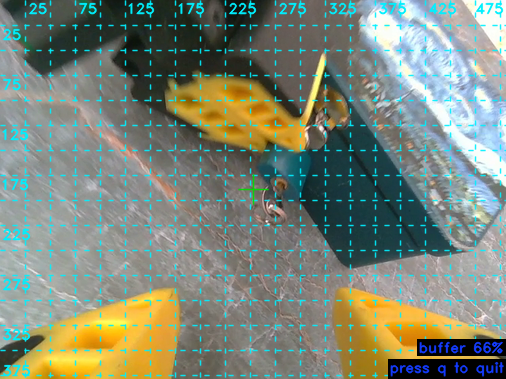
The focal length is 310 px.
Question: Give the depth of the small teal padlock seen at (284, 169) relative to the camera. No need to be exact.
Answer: About 139mm

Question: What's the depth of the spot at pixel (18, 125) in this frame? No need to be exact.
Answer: About 144mm

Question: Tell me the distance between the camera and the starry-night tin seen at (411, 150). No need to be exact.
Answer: About 138mm

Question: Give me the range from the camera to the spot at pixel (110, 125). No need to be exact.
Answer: About 162mm

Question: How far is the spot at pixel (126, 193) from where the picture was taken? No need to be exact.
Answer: About 153mm

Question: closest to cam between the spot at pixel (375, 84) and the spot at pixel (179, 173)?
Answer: The spot at pixel (375, 84)

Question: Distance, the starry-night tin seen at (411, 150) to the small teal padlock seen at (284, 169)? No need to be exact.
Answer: About 58mm

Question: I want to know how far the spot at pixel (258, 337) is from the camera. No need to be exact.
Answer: About 155mm

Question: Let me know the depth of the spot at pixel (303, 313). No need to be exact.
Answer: About 170mm

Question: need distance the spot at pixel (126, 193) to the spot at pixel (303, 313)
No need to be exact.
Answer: About 113mm

